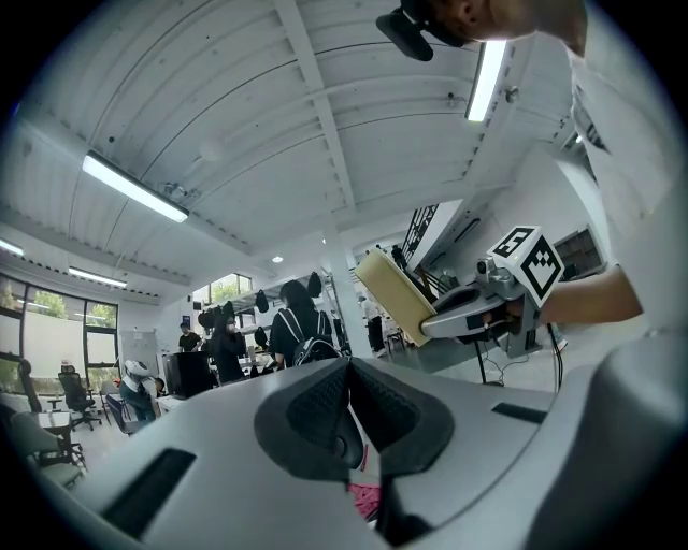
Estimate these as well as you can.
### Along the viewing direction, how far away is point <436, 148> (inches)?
approximately 63.2 in

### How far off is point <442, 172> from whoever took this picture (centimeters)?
approximately 202.8 cm

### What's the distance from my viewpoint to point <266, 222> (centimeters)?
approximately 221.6 cm

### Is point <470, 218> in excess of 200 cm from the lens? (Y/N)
Y

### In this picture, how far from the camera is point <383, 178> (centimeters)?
approximately 200.0 cm

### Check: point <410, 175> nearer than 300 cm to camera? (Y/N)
Y

